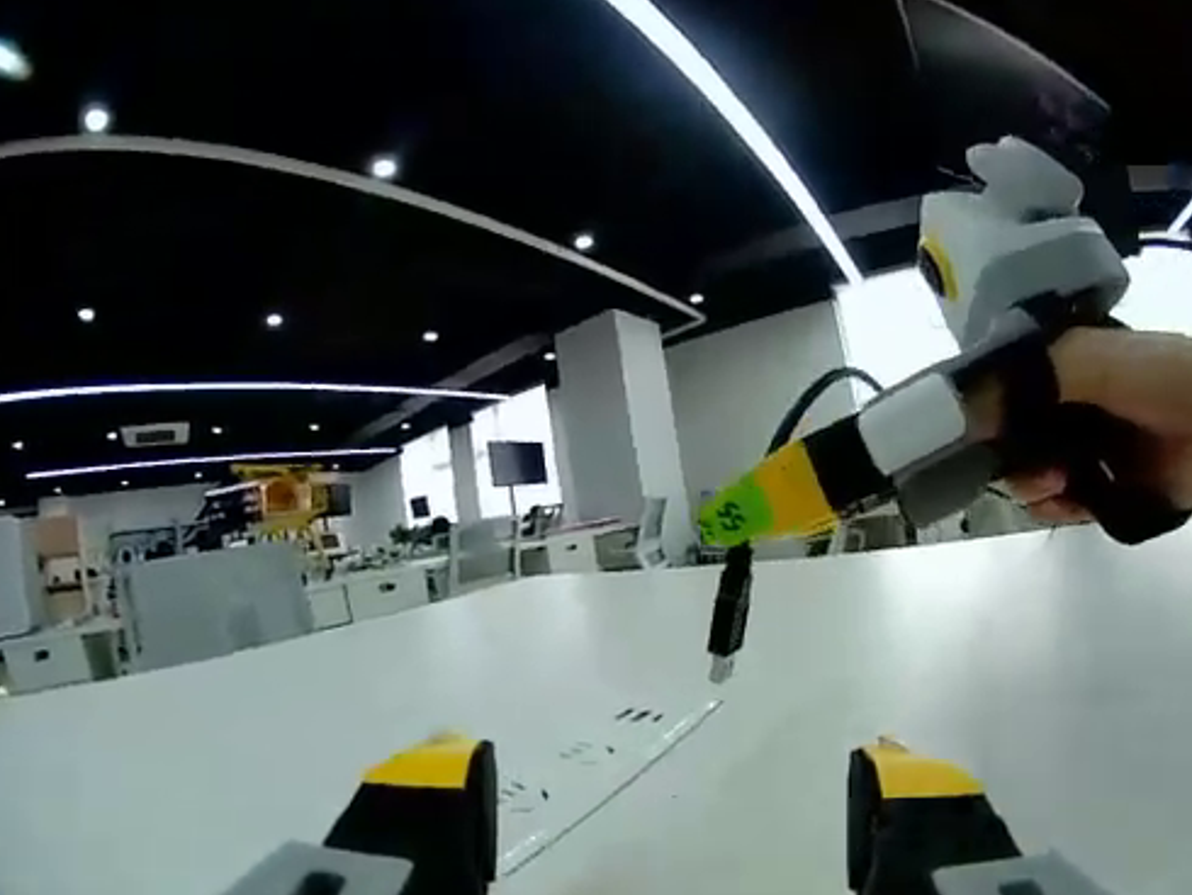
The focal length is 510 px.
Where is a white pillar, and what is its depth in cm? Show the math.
Pixel: (614, 402)
Edge pixels: (564, 447), (675, 429)
Apparent size = sqrt((675 - 564)^2 + (447 - 429)^2) = 112 px
Real size ≈ 98.8 cm
Distance = focal length * real size / apparent size = 510 * 98.8 / 112 = 449.9 cm
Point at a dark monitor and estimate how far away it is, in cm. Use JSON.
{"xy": [516, 463], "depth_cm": 402.8}
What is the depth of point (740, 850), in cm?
13.2
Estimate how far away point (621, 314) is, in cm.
429.2
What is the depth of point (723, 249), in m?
3.822
